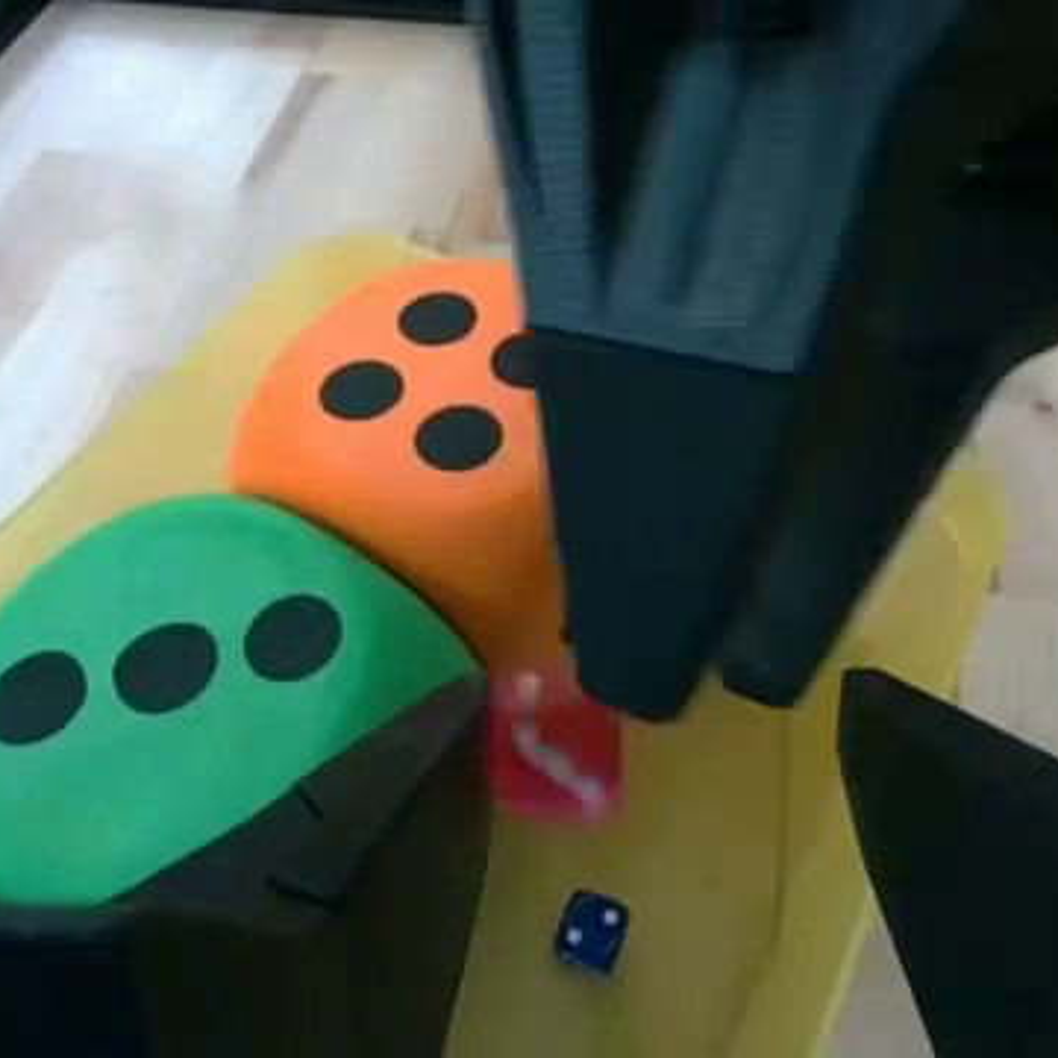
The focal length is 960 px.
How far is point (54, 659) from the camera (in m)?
0.160
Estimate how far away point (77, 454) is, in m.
0.291
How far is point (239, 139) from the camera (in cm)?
38.5
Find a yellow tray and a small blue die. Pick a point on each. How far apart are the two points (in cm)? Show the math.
Yellow tray: pixel (730, 862), depth ≈ 21.9 cm
Small blue die: pixel (592, 930), depth ≈ 20.5 cm
Gap across the image ≈ 3.3 cm
Depth gap = 21.9 − 20.5 = 1.4 cm
Straight-line distance = √(gap across the image² + depth gap²) = √(3.3² + 1.4²) = 3.6 cm
